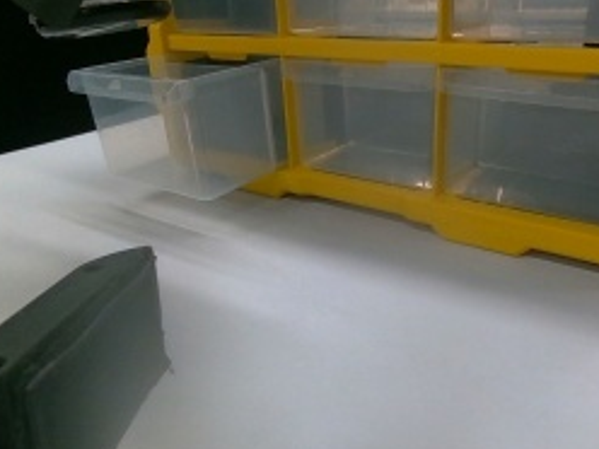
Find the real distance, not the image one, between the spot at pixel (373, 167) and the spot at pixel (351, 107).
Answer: 4.4cm
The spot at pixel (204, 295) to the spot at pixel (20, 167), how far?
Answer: 34.7cm
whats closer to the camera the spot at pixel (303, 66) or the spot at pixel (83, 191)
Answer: The spot at pixel (303, 66)
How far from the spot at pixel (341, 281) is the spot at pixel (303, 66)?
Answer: 15.5cm
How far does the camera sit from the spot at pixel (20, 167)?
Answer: 54.7cm
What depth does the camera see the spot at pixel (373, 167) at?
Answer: 36.5cm
